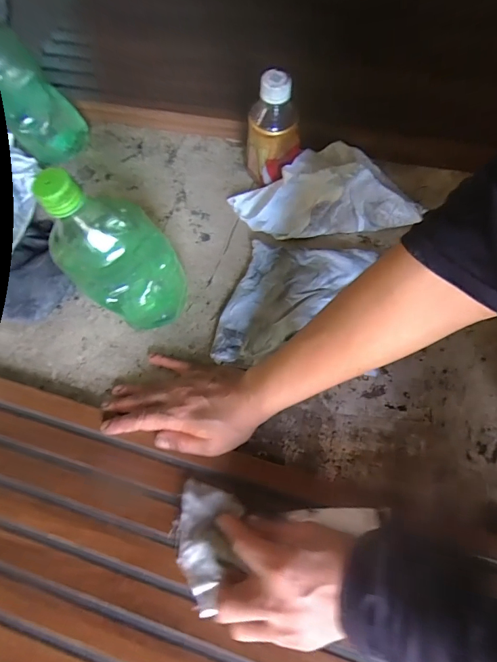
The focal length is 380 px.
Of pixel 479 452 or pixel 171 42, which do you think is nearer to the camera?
pixel 479 452

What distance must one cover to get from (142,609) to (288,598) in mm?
138

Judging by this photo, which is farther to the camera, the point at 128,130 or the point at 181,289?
the point at 128,130

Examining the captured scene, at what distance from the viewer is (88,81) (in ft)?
1.973

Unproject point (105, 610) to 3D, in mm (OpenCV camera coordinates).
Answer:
(-121, 237, 321)

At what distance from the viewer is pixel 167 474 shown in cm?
36.0

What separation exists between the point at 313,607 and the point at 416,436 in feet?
0.622

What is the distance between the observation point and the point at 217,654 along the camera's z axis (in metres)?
0.306

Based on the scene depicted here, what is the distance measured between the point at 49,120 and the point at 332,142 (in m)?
0.369

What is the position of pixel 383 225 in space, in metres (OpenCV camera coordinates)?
(0.166, -0.130, 0.465)

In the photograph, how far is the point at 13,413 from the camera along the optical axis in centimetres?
38.9

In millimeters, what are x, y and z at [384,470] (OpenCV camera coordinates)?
(131, 135, 367)

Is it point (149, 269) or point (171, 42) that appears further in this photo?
point (171, 42)

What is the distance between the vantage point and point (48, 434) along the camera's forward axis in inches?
14.99

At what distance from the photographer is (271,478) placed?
0.363m

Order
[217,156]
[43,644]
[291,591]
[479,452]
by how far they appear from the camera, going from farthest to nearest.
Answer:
[217,156] → [479,452] → [43,644] → [291,591]

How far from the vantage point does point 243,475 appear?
36.2cm

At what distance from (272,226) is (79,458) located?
331 mm

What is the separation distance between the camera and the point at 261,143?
438mm

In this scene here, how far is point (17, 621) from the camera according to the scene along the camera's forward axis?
32.1 centimetres

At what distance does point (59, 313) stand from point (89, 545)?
253mm

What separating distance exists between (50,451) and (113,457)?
0.065 meters

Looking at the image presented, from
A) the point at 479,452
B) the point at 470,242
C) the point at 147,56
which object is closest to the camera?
the point at 470,242
